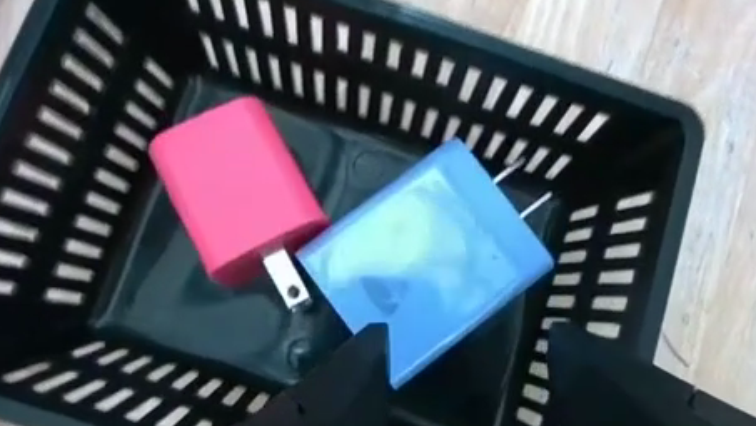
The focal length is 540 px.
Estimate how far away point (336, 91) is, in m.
0.160
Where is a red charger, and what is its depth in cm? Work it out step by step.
Location: (242, 199)
Edges: (201, 113), (298, 307)
Span in pixels = √((298 - 201)² + (307 - 113)²) = 217 px
Real span ≈ 5.7 cm
Distance = focal length · real span / span in pixels = 540 · 5.7 / 217 = 14.2 cm
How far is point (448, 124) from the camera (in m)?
0.160
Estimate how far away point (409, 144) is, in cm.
17.6
